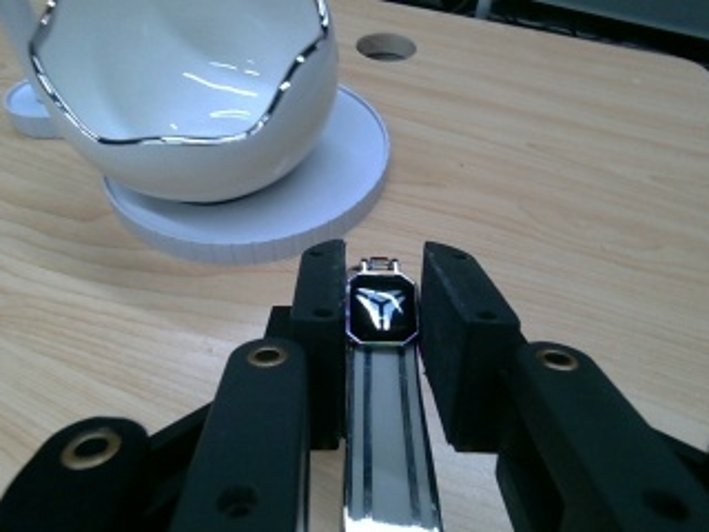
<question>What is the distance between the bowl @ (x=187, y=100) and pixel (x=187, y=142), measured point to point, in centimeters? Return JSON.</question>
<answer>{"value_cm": 9.4}</answer>
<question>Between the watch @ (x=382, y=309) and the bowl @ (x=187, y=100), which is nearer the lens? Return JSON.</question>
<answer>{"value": "watch"}</answer>
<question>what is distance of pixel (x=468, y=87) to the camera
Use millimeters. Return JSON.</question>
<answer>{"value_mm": 358}</answer>
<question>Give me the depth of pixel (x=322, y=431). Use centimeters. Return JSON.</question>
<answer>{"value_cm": 8.1}</answer>
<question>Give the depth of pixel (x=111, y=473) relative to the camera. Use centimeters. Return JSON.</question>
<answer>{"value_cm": 5.4}</answer>
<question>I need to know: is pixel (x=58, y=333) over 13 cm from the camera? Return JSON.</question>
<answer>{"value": true}</answer>
